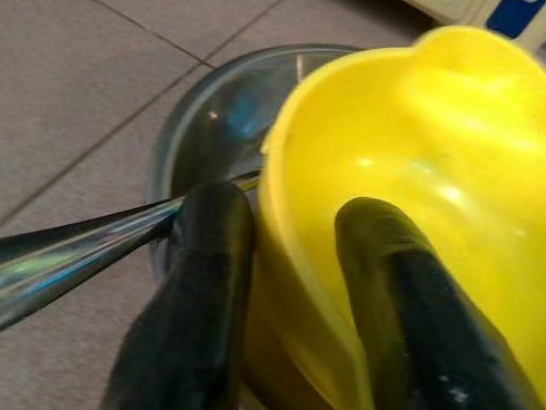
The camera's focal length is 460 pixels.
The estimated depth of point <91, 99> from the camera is 17.0 centimeters.
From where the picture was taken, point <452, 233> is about 16.5 centimeters away.
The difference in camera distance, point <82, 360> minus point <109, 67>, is -6.3 centimeters.
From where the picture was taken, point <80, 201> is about 14.4 centimeters away.
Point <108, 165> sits 15.5 centimeters from the camera.
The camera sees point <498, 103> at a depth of 15.6 centimeters.
